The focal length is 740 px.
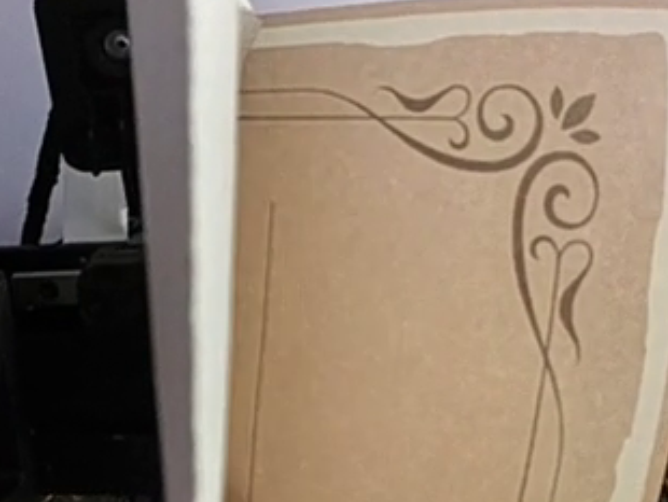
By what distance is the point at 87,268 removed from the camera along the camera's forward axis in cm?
17.7

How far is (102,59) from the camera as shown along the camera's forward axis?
0.15 metres

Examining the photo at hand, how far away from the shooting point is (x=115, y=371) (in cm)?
18.0

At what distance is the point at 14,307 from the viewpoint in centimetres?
16.3

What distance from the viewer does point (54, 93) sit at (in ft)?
0.51

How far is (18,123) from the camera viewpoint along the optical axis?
691 millimetres

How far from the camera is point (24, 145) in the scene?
2.286 ft
